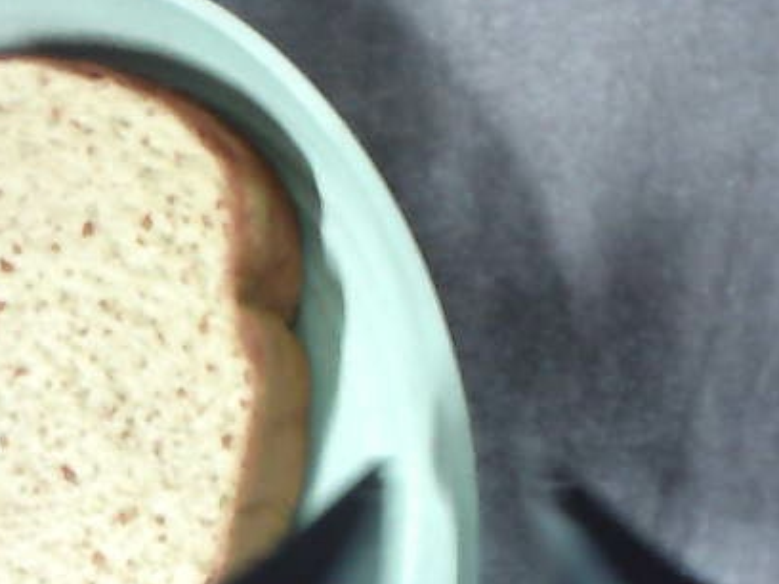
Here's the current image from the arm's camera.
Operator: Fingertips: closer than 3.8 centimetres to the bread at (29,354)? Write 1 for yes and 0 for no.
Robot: 0
